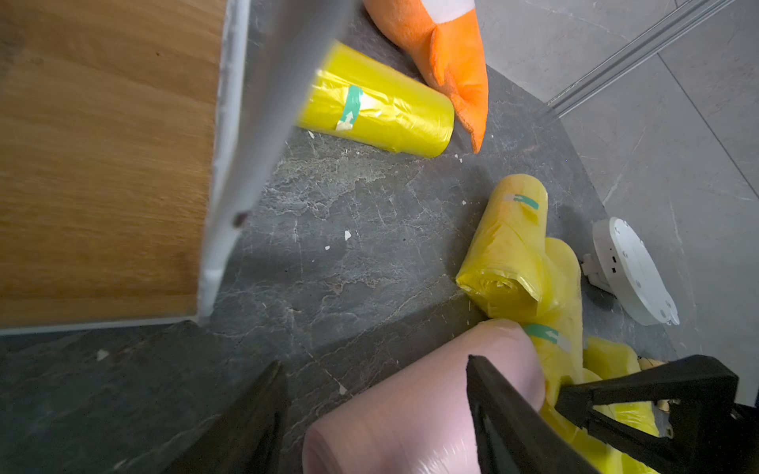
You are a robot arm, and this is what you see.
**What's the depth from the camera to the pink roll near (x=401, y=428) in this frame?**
10.0 cm

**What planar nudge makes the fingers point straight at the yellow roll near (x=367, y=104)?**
left 0.7 cm, up 7.7 cm

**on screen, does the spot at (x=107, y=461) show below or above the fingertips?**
below

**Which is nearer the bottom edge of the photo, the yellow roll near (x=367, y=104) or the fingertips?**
the fingertips

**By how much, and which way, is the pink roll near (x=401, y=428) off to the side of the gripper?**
right 0.9 cm

